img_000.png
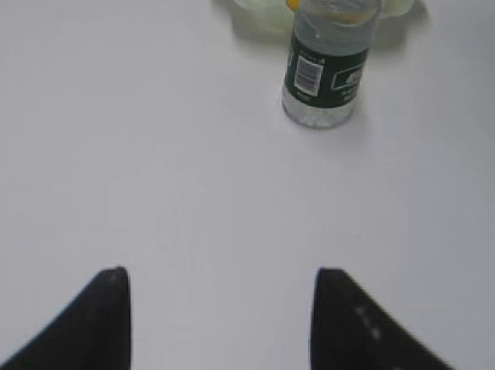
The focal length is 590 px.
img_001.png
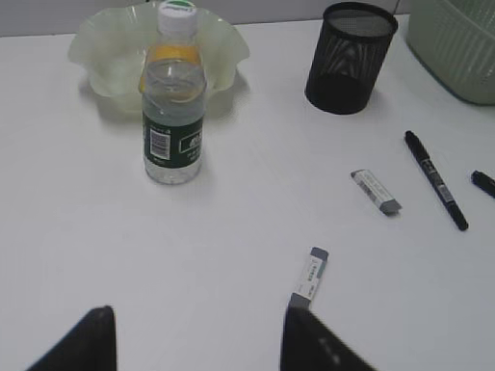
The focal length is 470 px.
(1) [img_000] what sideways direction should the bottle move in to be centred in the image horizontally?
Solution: left
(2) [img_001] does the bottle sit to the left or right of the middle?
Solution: left
